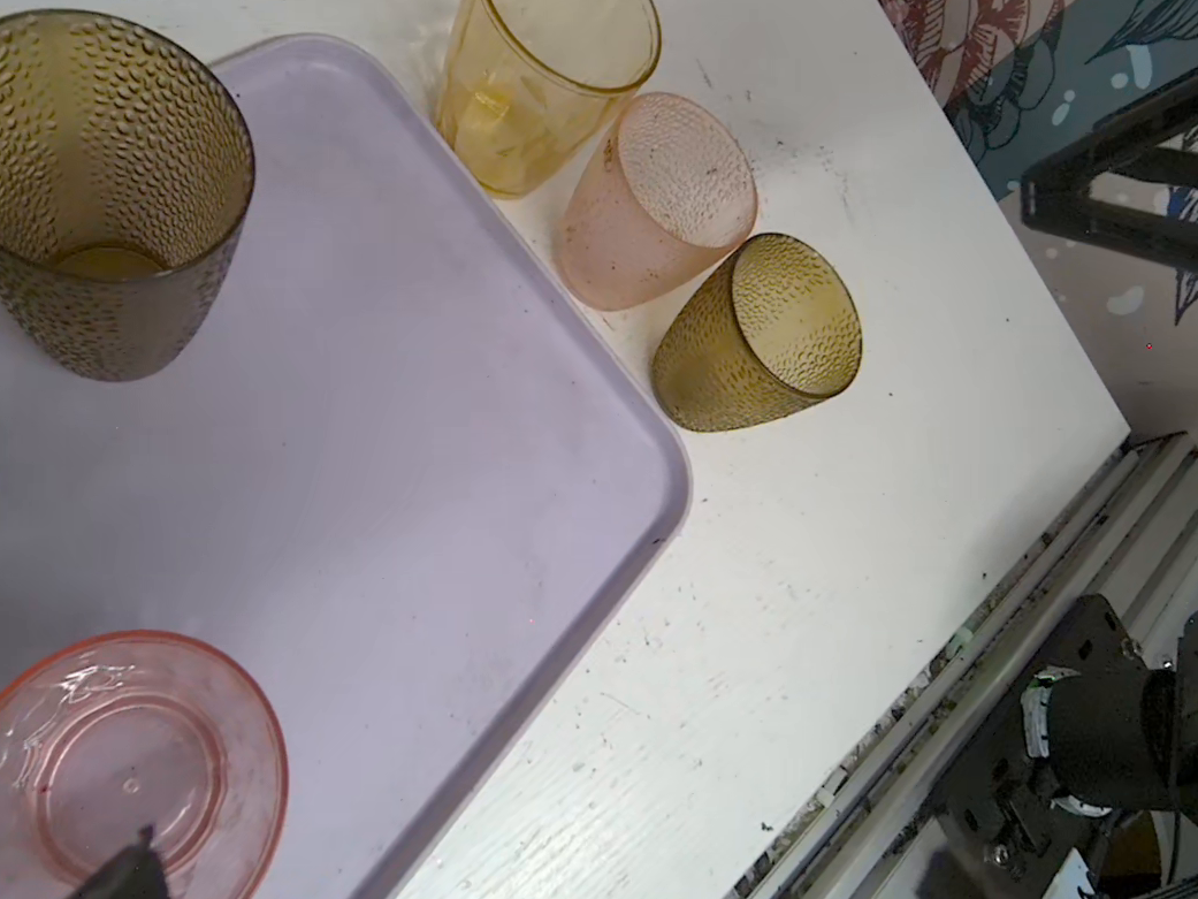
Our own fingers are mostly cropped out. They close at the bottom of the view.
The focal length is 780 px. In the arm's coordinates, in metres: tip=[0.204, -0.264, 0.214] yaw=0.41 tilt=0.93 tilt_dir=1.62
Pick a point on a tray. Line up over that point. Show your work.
Tray: pixel (387, 495)
Spot straight below the gripper: (277, 817)
Offset right in the picture ~ 0.030 m
Offset up in the picture ~ 0.109 m
Picture right, in the arm's axes = (cos(yaw), sin(yaw)) = (cos(0.41), sin(0.41)) = (0.917, 0.399)
Picture up, in the arm's axes = (-sin(yaw), cos(yaw)) = (-0.399, 0.917)
Move = offset right * picture right + offset up * picture up = 0.030 * (0.917, 0.399) + 0.109 * (-0.399, 0.917) = (-0.016, 0.112) m
Target = tip + move = (0.204, -0.264) + (-0.016, 0.112) = (0.188, -0.152) m
Distance to move = sqrt((-0.016)**2 + 0.112**2) = 0.113 m
Lined up before the move (within 0.02 m)? 0.113 >= 0.02, so no
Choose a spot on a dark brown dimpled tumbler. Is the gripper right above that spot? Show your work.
Dark brown dimpled tumbler: pixel (88, 145)
Spot straight below the gripper: (277, 817)
Offset right in the picture ~ -0.089 m
Offset up in the picture ~ 0.190 m
Picture right, in the arm's axes = (cos(yaw), sin(yaw)) = (cos(0.41), sin(0.41)) = (0.917, 0.399)
Picture up, in the arm's axes = (-sin(yaw), cos(yaw)) = (-0.399, 0.917)
Move = offset right * picture right + offset up * picture up = -0.089 * (0.917, 0.399) + 0.190 * (-0.399, 0.917) = (-0.157, 0.139) m
Target = tip + move = (0.204, -0.264) + (-0.157, 0.139) = (0.047, -0.125) m
Distance to move = sqrt((-0.157)**2 + 0.139**2) = 0.210 m
Lined up (within 0.02 m)? 0.210 >= 0.02, so no
